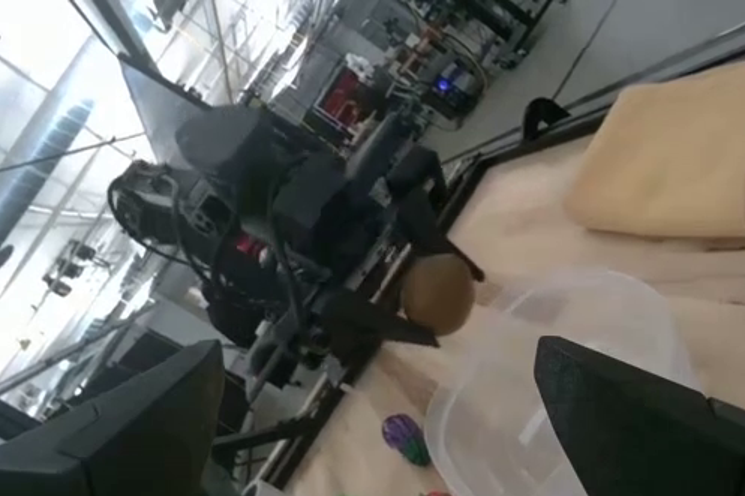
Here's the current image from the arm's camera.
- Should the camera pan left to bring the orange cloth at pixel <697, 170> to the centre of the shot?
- No
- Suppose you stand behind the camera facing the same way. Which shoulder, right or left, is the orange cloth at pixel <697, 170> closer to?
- Right
